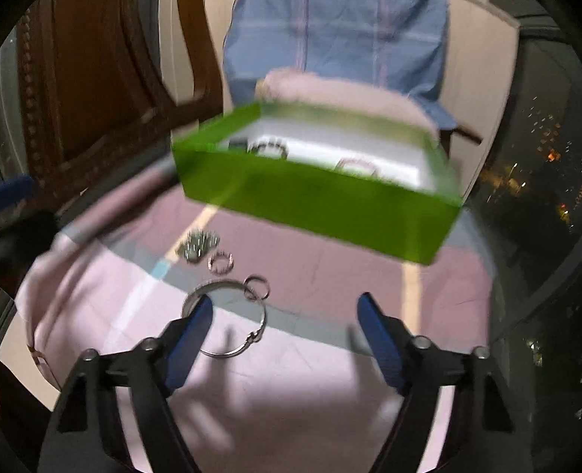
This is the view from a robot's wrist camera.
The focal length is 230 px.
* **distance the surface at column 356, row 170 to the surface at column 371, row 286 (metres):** 0.180
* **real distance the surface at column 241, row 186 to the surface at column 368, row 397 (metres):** 0.196
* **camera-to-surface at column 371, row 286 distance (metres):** 0.171
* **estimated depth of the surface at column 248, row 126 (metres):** 0.329
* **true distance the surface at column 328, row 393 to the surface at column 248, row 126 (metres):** 0.355
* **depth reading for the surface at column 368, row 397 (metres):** 0.112
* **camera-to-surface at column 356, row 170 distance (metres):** 0.295
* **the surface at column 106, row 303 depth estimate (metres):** 0.144
